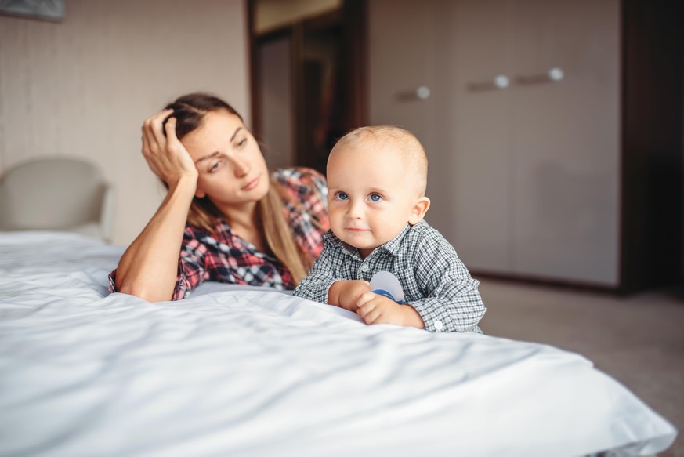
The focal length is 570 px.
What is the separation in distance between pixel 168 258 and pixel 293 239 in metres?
0.40

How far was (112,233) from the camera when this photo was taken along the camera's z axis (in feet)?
11.5

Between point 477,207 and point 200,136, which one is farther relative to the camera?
point 477,207

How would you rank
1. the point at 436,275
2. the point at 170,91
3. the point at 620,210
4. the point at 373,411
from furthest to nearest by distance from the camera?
the point at 170,91 > the point at 620,210 > the point at 436,275 > the point at 373,411

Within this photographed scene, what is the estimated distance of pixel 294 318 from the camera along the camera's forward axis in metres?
0.73

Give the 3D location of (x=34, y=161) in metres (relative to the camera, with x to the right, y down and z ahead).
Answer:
(-1.68, -0.37, 3.11)

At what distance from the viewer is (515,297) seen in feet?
10.5

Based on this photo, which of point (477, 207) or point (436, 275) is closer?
point (436, 275)

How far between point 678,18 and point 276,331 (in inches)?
142

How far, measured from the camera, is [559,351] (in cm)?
58

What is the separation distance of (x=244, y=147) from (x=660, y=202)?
2.89 meters

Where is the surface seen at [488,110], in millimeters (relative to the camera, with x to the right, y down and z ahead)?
(942, -756, 3650)

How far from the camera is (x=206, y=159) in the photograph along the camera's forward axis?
1.21 meters

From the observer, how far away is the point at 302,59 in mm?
5449

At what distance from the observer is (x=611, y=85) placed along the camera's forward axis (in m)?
3.07

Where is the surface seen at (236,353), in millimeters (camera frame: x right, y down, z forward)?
(-103, 122, 554)

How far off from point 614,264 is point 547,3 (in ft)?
5.07

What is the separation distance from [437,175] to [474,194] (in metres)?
0.32

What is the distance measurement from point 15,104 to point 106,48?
2.08 ft

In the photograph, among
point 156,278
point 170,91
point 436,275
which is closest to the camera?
point 436,275

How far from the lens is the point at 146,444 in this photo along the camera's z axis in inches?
16.3

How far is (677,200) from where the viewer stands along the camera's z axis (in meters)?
3.38

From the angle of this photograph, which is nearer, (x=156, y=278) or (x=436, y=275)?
(x=436, y=275)
